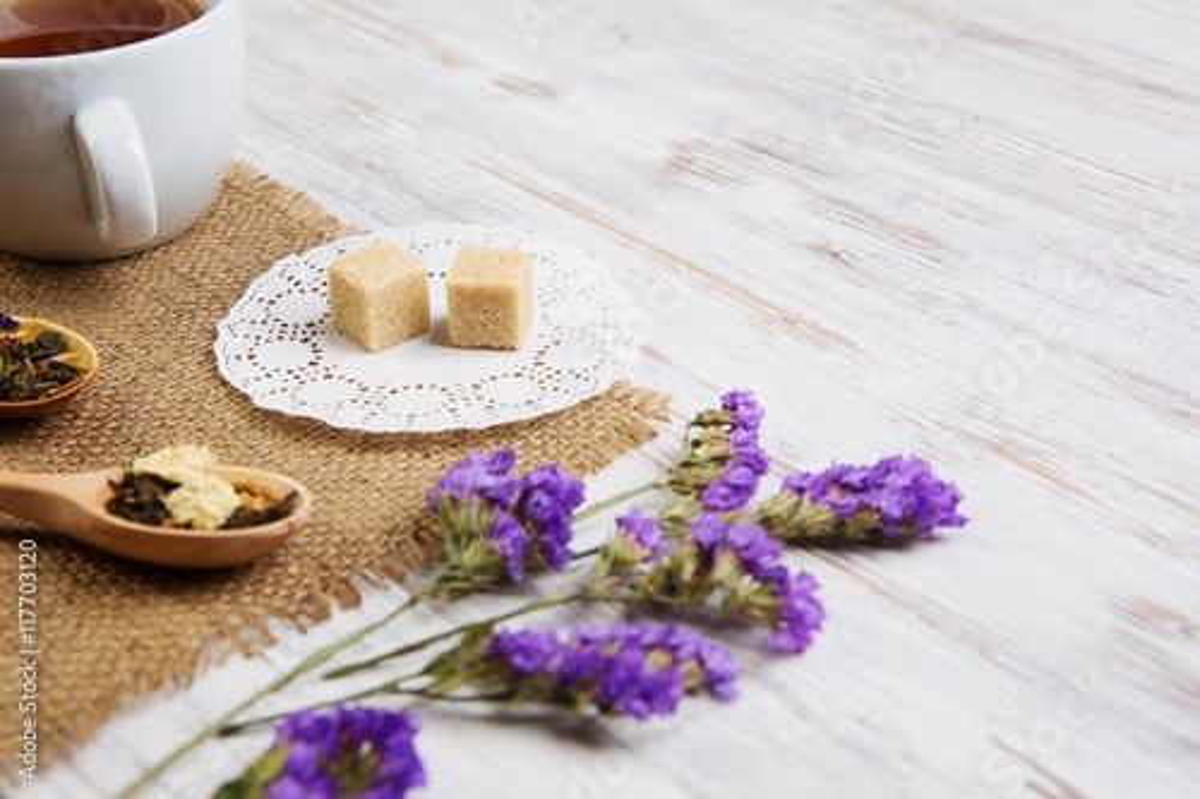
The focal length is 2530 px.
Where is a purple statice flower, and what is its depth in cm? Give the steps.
Location: (615, 668)
Edges: (486, 653), (735, 673)
Size in the image = sqrt((735 - 486)^2 + (673 - 653)^2) = 250 px
Real size: about 5.4 cm
Distance from the camera = focal length * real size / size in the image = 2530 * 5.4 / 250 = 54.6 cm
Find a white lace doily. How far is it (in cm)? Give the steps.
Location: (428, 365)
Edges: (217, 351), (644, 327)
Size in the image = sqrt((644 - 217)^2 + (351 - 327)^2) = 428 px
Real size: about 11.2 cm
Distance from the camera = focal length * real size / size in the image = 2530 * 11.2 / 428 = 66.2 cm
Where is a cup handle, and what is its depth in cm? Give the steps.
Location: (116, 173)
Edges: (99, 101), (133, 245)
Size in the image = sqrt((133 - 99)^2 + (245 - 101)^2) = 148 px
Real size: about 3.9 cm
Distance from the camera = focal length * real size / size in the image = 2530 * 3.9 / 148 = 66.7 cm
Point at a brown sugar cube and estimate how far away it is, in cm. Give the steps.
Location: (380, 296)
Edges: (354, 253), (404, 339)
Size in the image = sqrt((404 - 354)^2 + (339 - 253)^2) = 99 px
Real size: about 2.6 cm
Distance from the camera = focal length * real size / size in the image = 2530 * 2.6 / 99 = 66.4 cm
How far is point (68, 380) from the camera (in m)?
0.648
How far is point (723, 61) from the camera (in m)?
0.869
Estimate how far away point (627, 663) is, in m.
0.545
